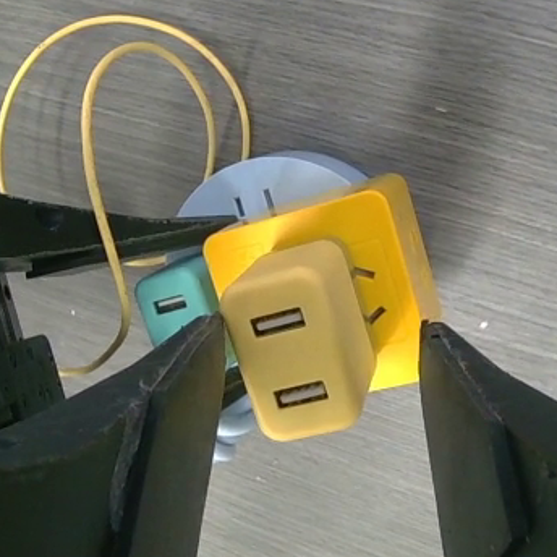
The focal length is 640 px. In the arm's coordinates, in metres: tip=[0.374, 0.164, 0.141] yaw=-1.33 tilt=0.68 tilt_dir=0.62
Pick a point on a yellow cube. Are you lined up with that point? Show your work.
Yellow cube: at (369, 217)
Where the gripper would land, going straight down: (319, 333)
Error right in the picture ≈ 0.003 m
Error up in the picture ≈ 0.021 m
Picture right, in the arm's axes = (cos(yaw), sin(yaw)) = (cos(-1.33), sin(-1.33)) = (0.238, -0.971)
Picture up, in the arm's axes = (-sin(yaw), cos(yaw)) = (0.971, 0.238)
Move = error right × picture right + error up × picture up = 0.003 × (0.238, -0.971) + 0.021 × (0.971, 0.238) = (0.021, 0.002) m
Target = tip + move = (0.374, 0.164) + (0.021, 0.002) = (0.395, 0.166) m
Length of the move = √(0.021² + 0.002²) = 0.021 m
Lined up (within 0.02 m)? 0.021 ≥ 0.02, so no
